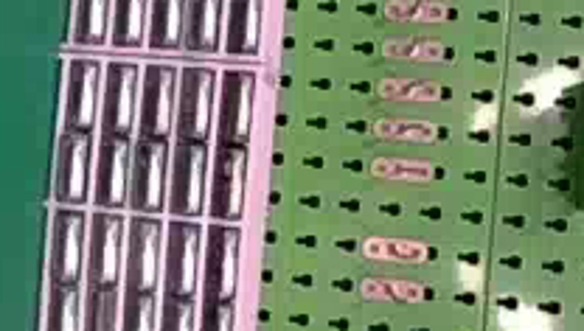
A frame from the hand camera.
Query: Next: depth of the spot at (414, 7) minus depth of the spot at (29, 253). Answer in metres.
Result: The spot at (414, 7) sits 0.150 meters further back.
Query: What's the depth to the spot at (394, 110), in metres?
Result: Maybe 0.763 meters.
Query: I'd like to know the distance between the spot at (532, 242) and the spot at (136, 147). Answer in metres.
Result: That's roughly 0.481 meters.
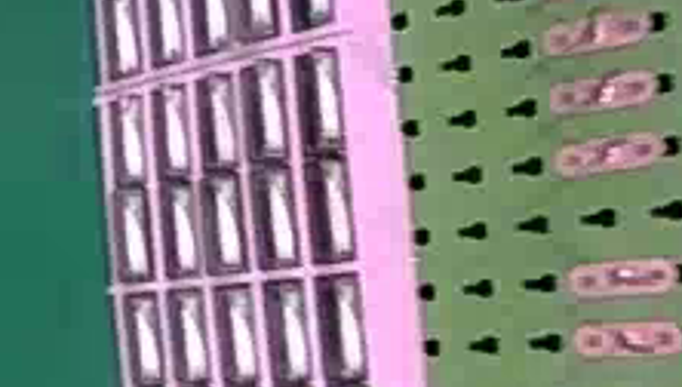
Query: Next: depth of the spot at (373, 105) minus depth of the spot at (336, 225). Answer in metres.
Result: The spot at (373, 105) sits 0.072 meters further back.
Query: What's the depth to the spot at (244, 130), in metres?
Result: Maybe 0.500 meters.
Query: I'd like to know the distance between the spot at (373, 105) and the spot at (244, 130). Answer in metres.
Result: That's roughly 0.107 meters.
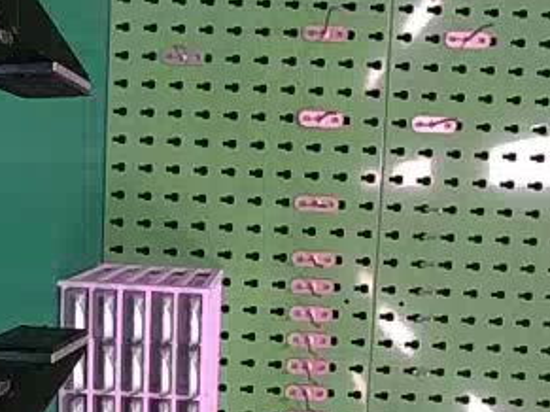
Query: What's the depth to the spot at (471, 282), in metres?
Result: Maybe 0.736 meters.
Query: I'd like to know the distance between the spot at (237, 195) and the spot at (305, 48). Answer in metres.
Result: That's roughly 0.286 meters.
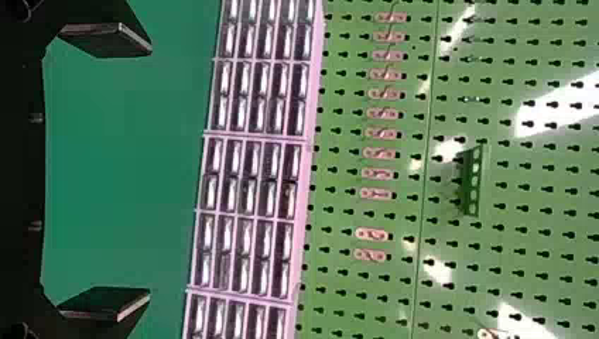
Query: What's the depth to the spot at (198, 236), in metres?
Result: Maybe 0.642 meters.
Query: I'd like to know the distance between the spot at (71, 208) and the spot at (399, 181). Answer in metres.
Result: That's roughly 0.639 meters.
